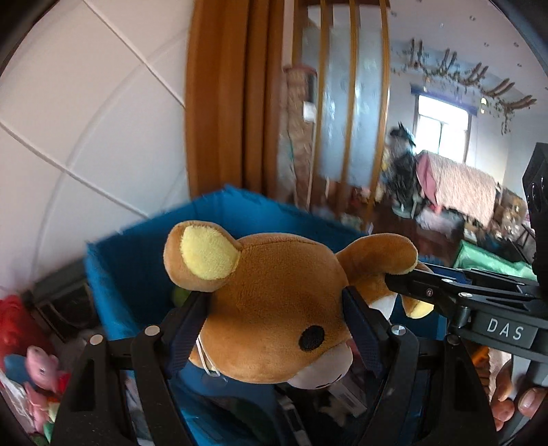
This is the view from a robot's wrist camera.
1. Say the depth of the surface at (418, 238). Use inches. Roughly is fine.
97 in.
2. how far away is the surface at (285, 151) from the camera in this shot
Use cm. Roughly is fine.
101 cm.
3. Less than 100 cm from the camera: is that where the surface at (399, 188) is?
No.
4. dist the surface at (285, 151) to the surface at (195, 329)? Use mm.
1025 mm.
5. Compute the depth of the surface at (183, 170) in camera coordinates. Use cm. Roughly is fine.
70 cm.
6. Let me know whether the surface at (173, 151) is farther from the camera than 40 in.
No.
